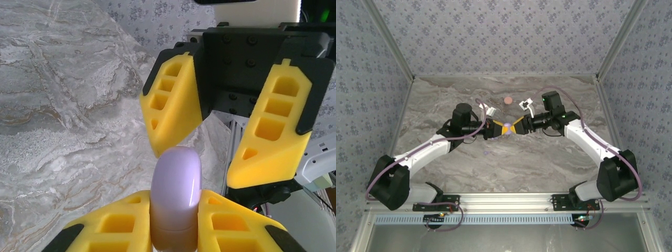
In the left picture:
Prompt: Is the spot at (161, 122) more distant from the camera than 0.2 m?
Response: No

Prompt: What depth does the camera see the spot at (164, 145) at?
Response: 0.116 m

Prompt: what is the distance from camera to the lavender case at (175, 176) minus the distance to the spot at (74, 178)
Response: -0.208 m

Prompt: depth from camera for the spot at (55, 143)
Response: 0.294 m

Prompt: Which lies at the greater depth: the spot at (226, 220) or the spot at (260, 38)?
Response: The spot at (260, 38)

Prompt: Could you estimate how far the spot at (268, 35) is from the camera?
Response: 0.116 m

